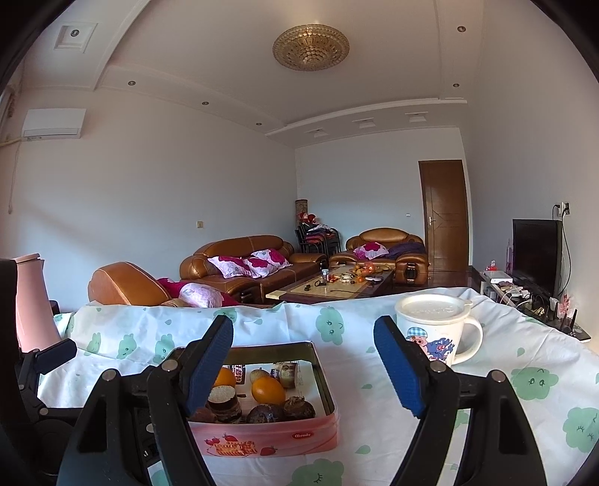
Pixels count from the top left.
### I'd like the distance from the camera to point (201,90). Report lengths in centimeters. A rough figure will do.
237cm

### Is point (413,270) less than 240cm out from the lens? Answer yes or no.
No

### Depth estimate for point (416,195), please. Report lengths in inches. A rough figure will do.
153in

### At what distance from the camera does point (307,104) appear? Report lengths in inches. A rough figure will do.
126in

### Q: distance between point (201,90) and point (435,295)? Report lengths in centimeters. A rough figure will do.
333cm

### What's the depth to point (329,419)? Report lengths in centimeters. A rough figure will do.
14cm

